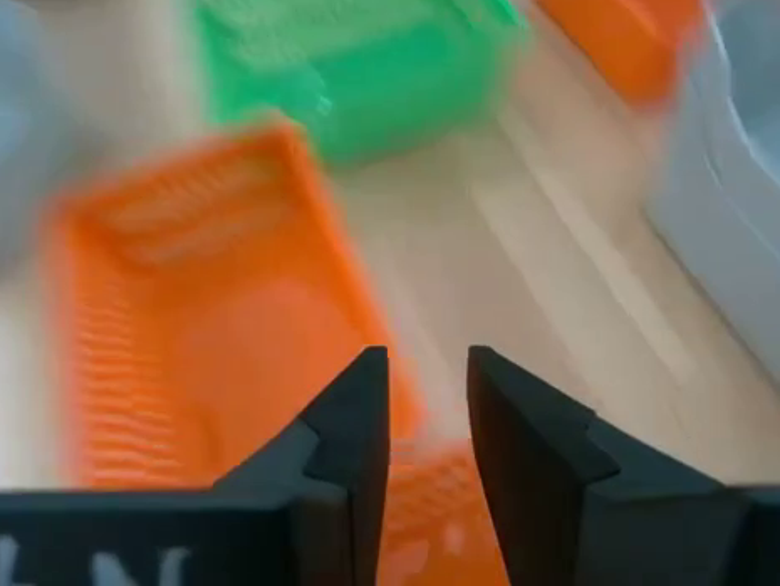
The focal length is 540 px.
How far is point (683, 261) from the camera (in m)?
0.237
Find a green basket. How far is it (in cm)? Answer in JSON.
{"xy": [374, 57], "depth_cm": 32.6}
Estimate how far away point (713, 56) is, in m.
0.183
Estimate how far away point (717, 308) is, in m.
0.227
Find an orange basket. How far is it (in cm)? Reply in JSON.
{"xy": [217, 318], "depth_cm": 25.4}
